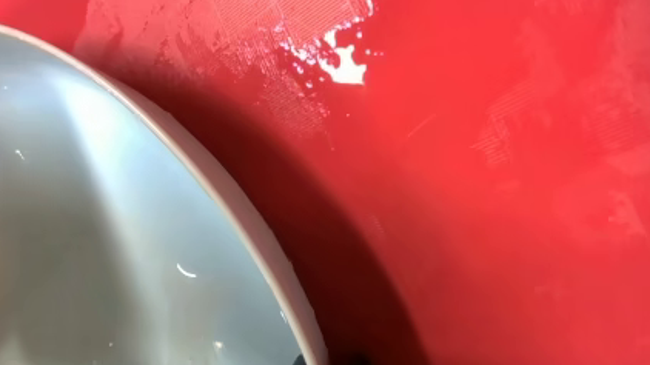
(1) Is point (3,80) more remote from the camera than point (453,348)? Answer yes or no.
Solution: Yes.
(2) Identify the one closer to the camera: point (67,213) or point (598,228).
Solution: Point (598,228), I think.
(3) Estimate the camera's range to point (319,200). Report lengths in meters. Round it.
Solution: 0.10 meters from the camera.
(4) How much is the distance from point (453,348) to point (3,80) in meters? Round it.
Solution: The distance is about 0.13 meters.
